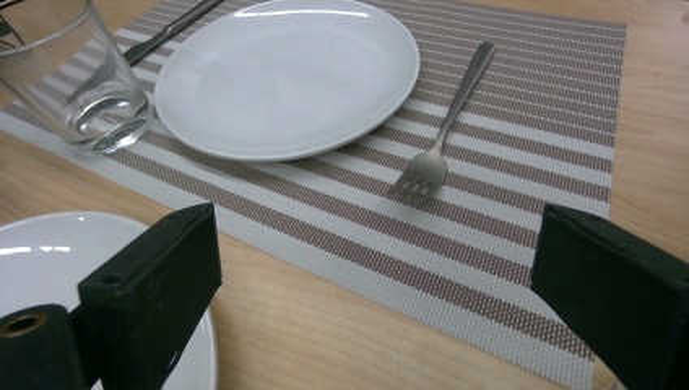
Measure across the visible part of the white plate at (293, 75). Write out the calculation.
Real size: about 19.5 cm
Opposite edges: (156, 81), (415, 81)
Apparent size = 415 - 156 = 259 px
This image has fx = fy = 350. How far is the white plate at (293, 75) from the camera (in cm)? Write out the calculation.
Depth = focal length * real size / apparent size = 350 * 19.5 / 259 = 26.4 cm
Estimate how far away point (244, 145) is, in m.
0.230
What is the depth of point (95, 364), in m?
0.059
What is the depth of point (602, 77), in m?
0.257
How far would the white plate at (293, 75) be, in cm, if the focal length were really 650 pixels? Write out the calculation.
Depth = focal length * real size / apparent size = 650 * 19.5 / 259 = 48.9 cm
